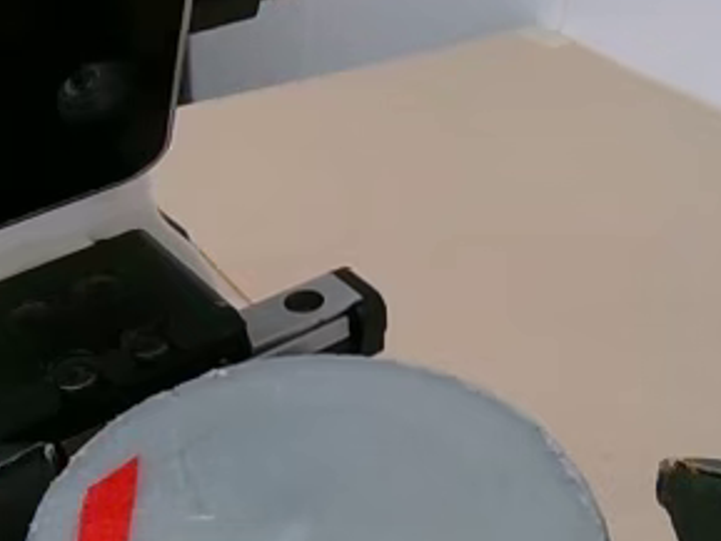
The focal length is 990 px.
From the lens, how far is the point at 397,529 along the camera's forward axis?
0.080 metres

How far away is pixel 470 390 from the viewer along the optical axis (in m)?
0.095

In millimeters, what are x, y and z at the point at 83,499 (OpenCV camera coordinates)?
(-24, 20, 84)

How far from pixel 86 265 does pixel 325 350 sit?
0.120 feet

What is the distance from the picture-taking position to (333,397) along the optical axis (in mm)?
94

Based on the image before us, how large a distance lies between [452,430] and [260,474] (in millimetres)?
18

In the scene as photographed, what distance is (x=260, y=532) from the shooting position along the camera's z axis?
3.12 inches

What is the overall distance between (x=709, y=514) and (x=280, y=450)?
0.039 meters

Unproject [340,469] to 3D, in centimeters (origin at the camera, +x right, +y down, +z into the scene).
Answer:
(-0.2, 1.8, 8.5)

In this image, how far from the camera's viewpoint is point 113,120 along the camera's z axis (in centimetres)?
12.2

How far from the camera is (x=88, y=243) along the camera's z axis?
5.57 inches

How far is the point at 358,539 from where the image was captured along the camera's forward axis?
0.079 metres

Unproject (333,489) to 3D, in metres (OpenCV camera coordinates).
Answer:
(-0.002, 0.019, 0.083)

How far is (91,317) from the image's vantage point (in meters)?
0.129

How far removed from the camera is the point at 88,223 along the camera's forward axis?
138 mm
